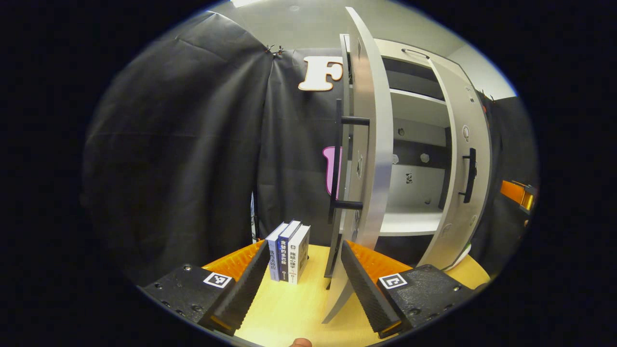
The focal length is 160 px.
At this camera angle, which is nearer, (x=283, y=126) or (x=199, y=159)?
(x=199, y=159)

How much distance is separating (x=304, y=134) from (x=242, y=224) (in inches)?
22.35

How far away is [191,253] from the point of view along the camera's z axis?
0.337 m

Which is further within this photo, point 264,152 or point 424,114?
point 264,152

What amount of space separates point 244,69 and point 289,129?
42.6cm

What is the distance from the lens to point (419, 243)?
1.604 feet

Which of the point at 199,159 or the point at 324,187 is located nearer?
the point at 199,159

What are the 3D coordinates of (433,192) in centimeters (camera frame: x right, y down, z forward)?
(58.2, 8.4, 54.2)

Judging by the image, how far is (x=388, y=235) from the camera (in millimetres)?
351

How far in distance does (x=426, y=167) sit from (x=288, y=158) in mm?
669

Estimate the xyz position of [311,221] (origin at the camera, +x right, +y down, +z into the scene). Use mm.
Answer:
(15, 269, 765)

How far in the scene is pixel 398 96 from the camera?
34.6cm

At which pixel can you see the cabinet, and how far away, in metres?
(409,144), 0.552 metres

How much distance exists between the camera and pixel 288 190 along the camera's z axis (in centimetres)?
77.5

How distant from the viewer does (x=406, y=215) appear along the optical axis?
48.5 centimetres

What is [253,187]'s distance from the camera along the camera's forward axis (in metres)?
0.708

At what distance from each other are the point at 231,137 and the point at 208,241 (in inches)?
18.06

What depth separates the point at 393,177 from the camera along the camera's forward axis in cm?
59.2
